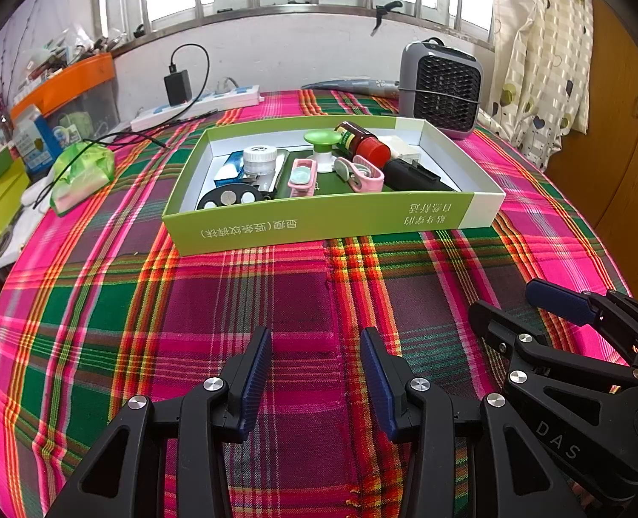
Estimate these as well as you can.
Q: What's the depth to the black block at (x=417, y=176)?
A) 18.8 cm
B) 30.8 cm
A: A) 18.8 cm
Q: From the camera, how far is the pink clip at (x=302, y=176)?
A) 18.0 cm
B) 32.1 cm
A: A) 18.0 cm
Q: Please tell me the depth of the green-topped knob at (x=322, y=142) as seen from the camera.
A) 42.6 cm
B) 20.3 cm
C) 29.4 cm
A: B) 20.3 cm
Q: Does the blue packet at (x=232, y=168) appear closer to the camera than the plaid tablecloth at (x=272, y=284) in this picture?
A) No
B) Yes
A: A) No
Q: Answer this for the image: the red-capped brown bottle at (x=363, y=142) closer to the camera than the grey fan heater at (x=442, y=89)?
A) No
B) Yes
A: B) Yes
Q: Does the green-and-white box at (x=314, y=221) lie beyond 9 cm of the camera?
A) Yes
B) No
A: A) Yes
